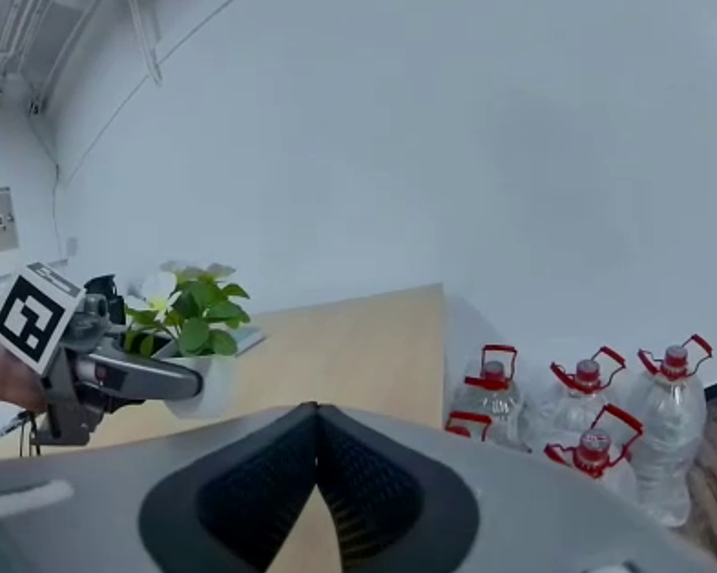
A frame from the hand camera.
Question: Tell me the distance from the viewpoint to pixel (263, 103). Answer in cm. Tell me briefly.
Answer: Along the camera's viewing axis, pixel (263, 103) is 86.8 centimeters out.

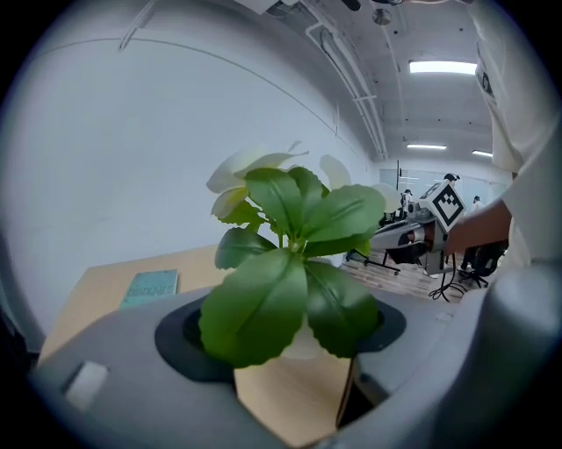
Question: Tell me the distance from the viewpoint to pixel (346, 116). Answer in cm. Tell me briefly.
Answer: Along the camera's viewing axis, pixel (346, 116) is 208.4 centimeters out.

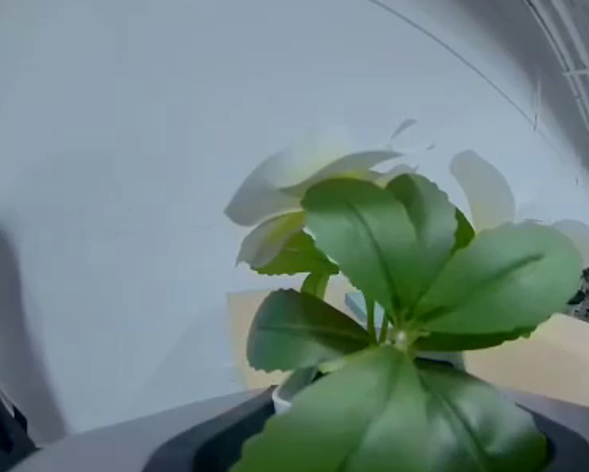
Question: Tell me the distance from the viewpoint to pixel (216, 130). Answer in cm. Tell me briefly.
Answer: Along the camera's viewing axis, pixel (216, 130) is 82.8 centimeters out.

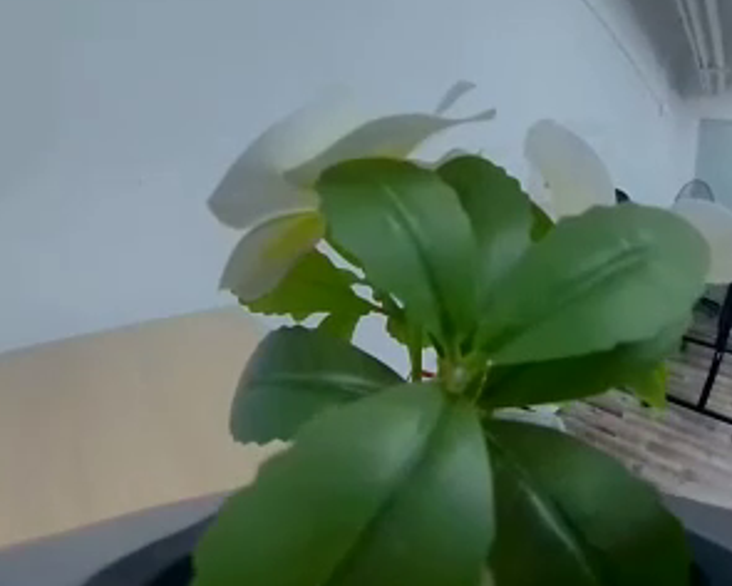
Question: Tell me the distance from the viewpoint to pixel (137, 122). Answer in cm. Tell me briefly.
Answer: Along the camera's viewing axis, pixel (137, 122) is 60.8 centimeters out.

